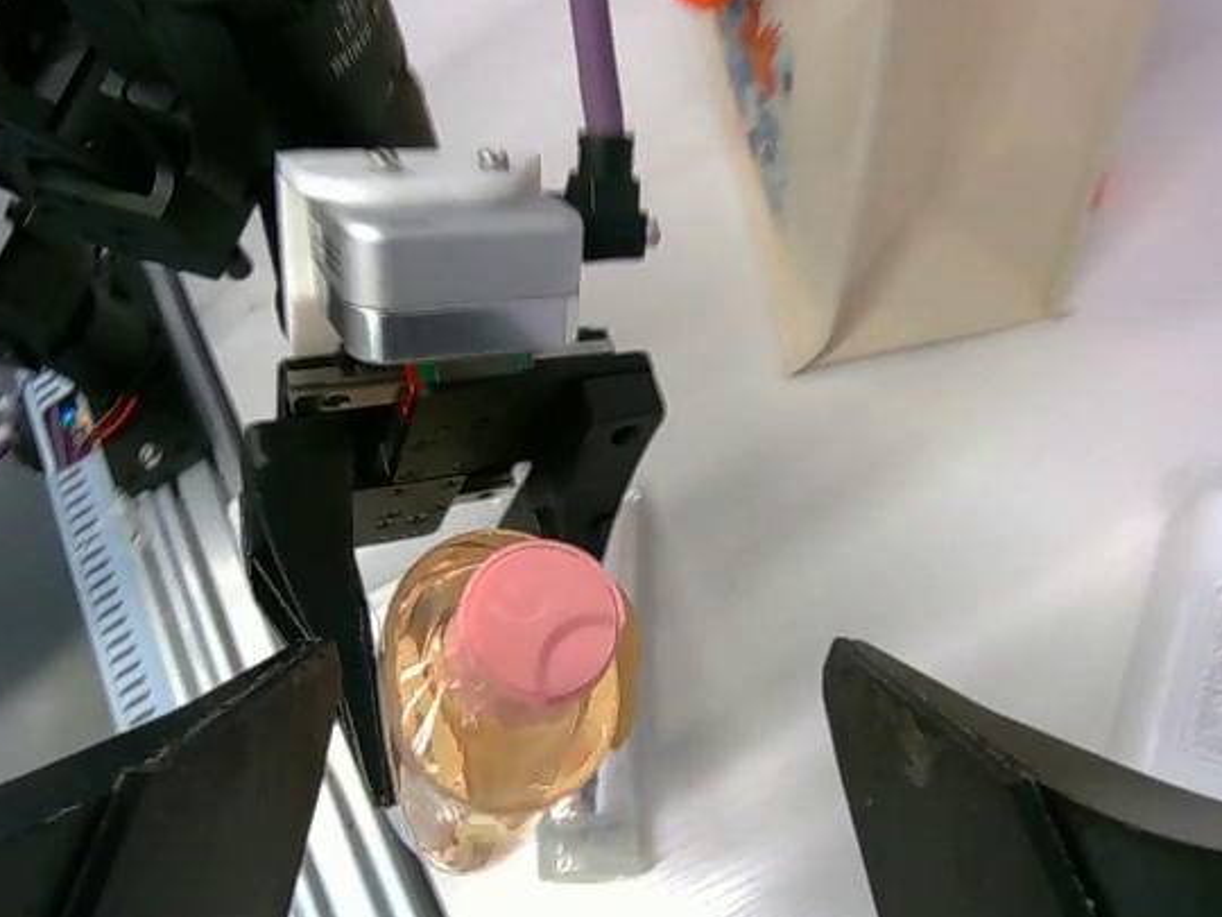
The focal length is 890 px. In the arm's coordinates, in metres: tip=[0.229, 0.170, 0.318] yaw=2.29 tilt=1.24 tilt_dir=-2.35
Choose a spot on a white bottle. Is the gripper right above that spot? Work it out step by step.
White bottle: at (1209, 721)
Where the gripper would land: (601, 682)
Offset right in the image ≈ 0.198 m
Offset up in the image ≈ 0.020 m, ignoring height (the point only appears below the landing spot because of the viewpoint)
Image right, in the arm's axes = (cos(yaw), sin(yaw)) = (cos(2.29), sin(2.29)) = (-0.659, 0.752)
Image up, in the arm's axes = (-sin(yaw), cos(yaw)) = (-0.752, -0.659)
Move = offset right × image right + offset up × image up = 0.198 × (-0.659, 0.752) + 0.020 × (-0.752, -0.659) = (-0.146, 0.136) m
Goal = tip + move = (0.229, 0.170) + (-0.146, 0.136) = (0.083, 0.306) m
Distance to move = √((-0.146)² + 0.136²) = 0.200 m
Lined up (within 0.02 m)? 0.200 ≥ 0.02, so no
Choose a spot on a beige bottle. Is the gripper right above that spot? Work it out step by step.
Beige bottle: at (512, 637)
Where the gripper would land: (601, 682)
Offset right in the image ≈ -0.016 m
Offset up in the image ≈ 0.009 m
Image right, in the arm's axes = (cos(yaw), sin(yaw)) = (cos(2.29), sin(2.29)) = (-0.659, 0.752)
Image up, in the arm's axes = (-sin(yaw), cos(yaw)) = (-0.752, -0.659)
Move = offset right × image right + offset up × image up = -0.016 × (-0.659, 0.752) + 0.009 × (-0.752, -0.659) = (0.004, -0.018) m
Goal = tip + move = (0.229, 0.170) + (0.004, -0.018) = (0.233, 0.152) m
Distance to move = √(0.004² + (-0.018)²) = 0.018 m
Lined up (within 0.02 m)? 0.018 < 0.02, so yes
